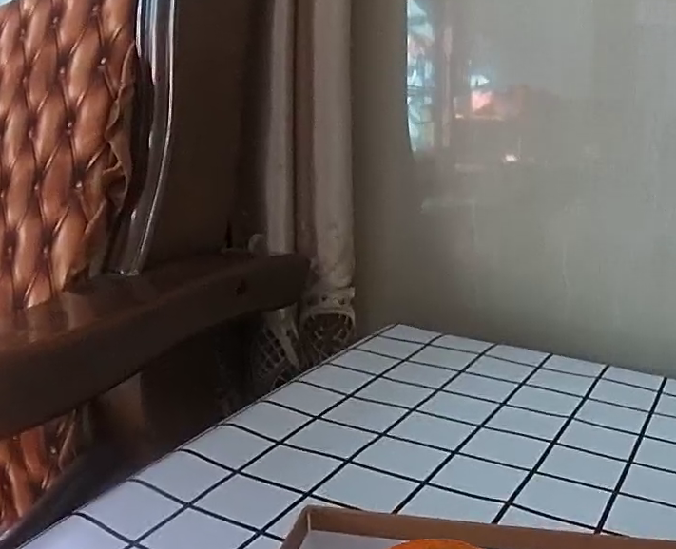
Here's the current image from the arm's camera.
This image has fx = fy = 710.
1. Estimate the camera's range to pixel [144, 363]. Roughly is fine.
about 46 cm
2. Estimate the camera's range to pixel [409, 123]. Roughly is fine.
about 64 cm
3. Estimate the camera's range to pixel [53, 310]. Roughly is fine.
about 46 cm
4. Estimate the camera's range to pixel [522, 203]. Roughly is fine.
about 60 cm
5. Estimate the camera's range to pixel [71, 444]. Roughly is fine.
about 53 cm
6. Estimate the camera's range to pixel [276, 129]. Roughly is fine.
about 64 cm
